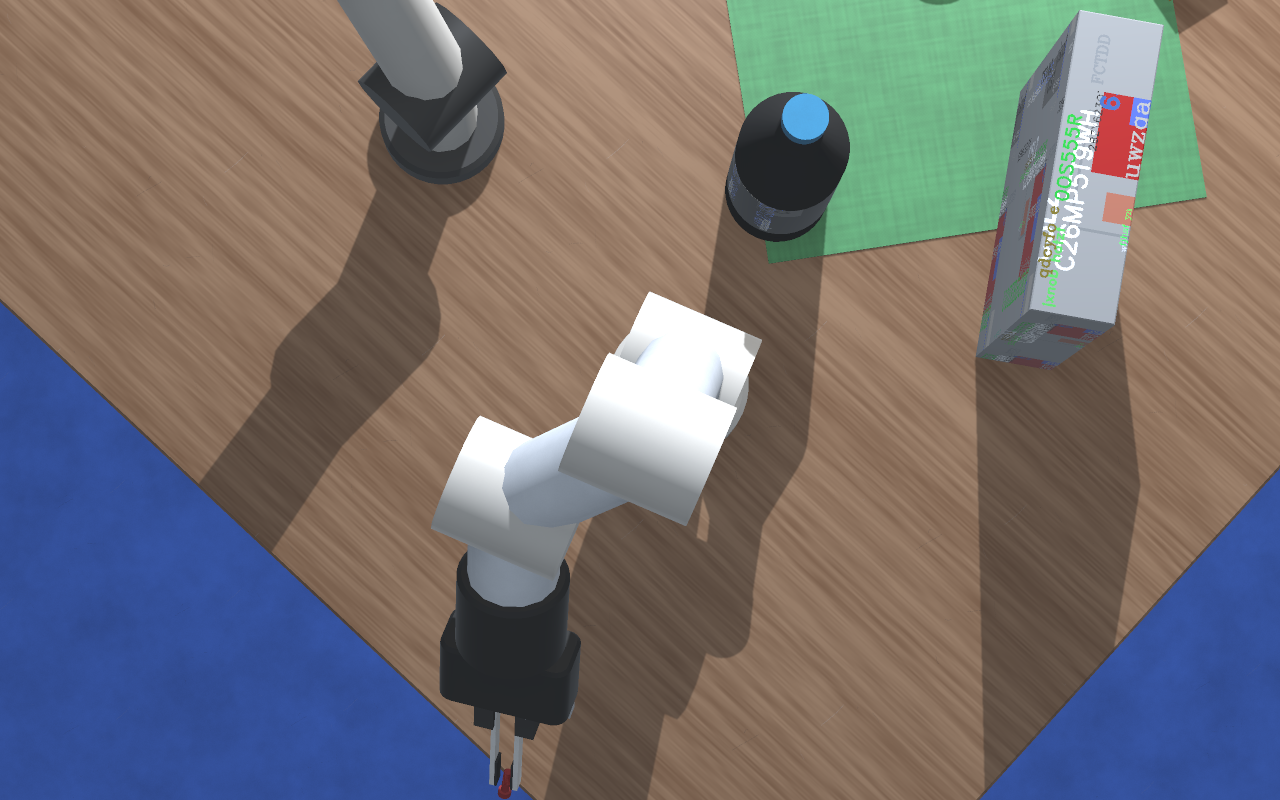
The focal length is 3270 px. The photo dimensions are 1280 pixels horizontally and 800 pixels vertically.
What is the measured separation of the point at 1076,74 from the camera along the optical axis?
2117 mm

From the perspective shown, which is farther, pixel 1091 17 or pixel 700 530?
pixel 700 530

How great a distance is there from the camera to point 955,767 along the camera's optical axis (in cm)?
236.0

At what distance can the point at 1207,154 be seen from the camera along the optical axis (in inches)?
94.70

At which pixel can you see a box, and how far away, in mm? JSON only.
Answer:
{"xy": [1070, 192], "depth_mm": 2110}

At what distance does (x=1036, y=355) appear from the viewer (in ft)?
7.605

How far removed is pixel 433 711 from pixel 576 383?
2.878 feet

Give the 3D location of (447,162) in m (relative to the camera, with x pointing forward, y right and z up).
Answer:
(2.358, -0.139, 0.171)

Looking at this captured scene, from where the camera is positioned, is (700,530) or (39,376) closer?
(700,530)

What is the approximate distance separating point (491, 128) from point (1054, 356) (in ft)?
1.428

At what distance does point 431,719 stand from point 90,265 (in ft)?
3.024

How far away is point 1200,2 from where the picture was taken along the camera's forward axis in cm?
241.6

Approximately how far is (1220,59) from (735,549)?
1.670ft

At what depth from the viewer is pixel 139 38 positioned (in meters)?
2.398

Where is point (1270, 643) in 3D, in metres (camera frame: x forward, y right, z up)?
(3.207, 0.617, -0.238)

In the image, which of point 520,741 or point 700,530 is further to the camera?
point 700,530

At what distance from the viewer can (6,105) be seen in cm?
239.1

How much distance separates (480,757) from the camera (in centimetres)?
318.1
